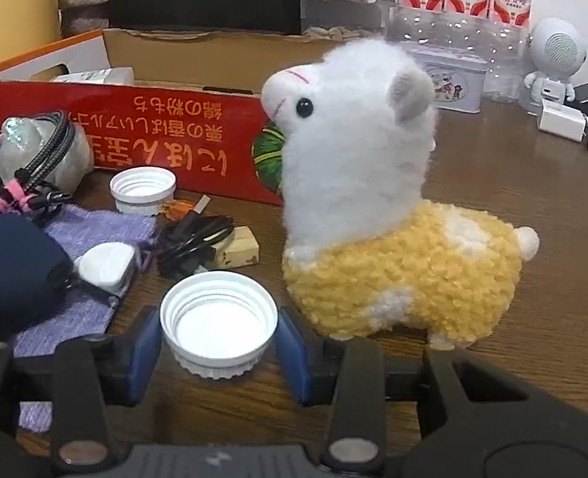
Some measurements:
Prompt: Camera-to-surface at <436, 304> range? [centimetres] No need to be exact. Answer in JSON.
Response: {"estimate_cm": 18}

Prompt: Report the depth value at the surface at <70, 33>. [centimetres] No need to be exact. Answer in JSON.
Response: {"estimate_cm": 58}

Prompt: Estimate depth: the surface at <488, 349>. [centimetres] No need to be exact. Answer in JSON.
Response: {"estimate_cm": 20}

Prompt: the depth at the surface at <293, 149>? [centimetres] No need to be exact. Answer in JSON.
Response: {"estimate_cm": 16}

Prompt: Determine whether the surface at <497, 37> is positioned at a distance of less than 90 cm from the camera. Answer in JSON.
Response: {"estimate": true}

